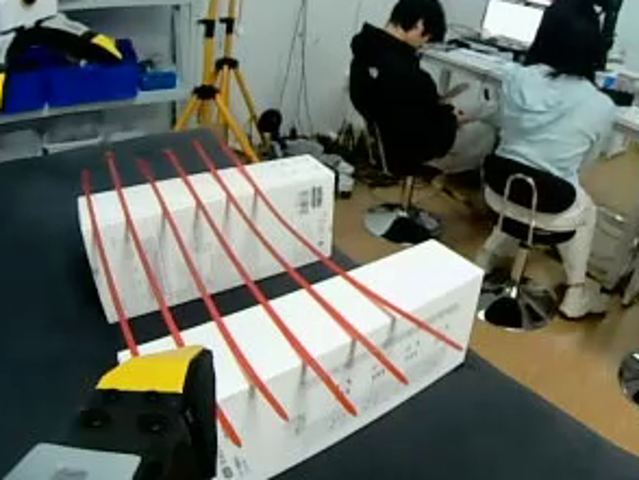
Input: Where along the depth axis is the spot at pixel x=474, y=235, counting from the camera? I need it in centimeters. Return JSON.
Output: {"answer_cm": 215.9}
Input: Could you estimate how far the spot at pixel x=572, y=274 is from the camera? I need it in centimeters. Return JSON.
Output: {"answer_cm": 155.0}
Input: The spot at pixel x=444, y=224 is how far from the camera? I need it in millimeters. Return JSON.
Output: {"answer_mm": 2248}
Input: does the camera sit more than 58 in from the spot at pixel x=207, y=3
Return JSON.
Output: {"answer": true}
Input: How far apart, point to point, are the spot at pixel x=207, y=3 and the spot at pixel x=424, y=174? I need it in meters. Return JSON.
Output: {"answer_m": 1.465}
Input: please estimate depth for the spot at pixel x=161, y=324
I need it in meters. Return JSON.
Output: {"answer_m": 0.447}
